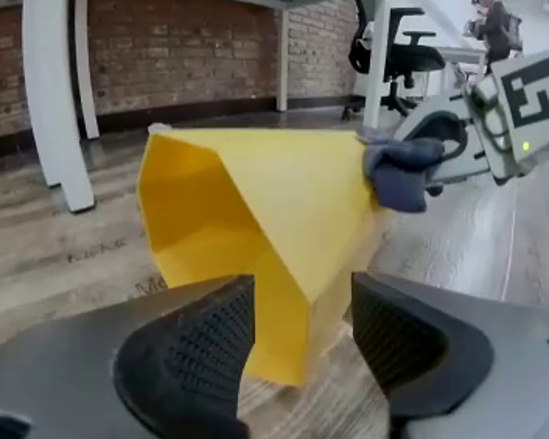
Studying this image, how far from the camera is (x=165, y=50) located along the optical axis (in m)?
0.940

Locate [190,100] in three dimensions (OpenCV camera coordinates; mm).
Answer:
(-474, -622, 1147)

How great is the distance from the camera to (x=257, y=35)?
3.777 feet

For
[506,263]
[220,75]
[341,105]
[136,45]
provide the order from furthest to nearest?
1. [341,105]
2. [220,75]
3. [136,45]
4. [506,263]

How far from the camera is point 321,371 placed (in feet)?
0.736

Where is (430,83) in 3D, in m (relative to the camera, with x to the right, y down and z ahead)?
(2.531, -2.130, 2.886)

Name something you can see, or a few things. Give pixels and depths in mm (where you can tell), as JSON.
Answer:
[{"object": "office chair", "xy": [406, 67], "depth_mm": 1003}, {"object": "trash bin", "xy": [260, 224]}, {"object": "brick wall", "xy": [181, 52], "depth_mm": 985}, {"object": "distant person", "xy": [489, 22]}]

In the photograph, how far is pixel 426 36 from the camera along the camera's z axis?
1064 mm

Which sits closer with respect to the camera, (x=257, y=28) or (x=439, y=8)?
(x=257, y=28)

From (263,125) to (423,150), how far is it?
105.9cm

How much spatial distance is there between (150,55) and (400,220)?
1.263 metres

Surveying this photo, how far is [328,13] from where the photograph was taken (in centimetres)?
133.1

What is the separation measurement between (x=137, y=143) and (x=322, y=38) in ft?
4.985

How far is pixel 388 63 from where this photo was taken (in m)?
1.017

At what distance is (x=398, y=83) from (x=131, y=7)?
1562 millimetres

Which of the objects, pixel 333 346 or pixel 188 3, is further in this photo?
pixel 188 3

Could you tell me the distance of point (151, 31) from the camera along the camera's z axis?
85.2cm

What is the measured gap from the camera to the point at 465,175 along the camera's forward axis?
0.181 m
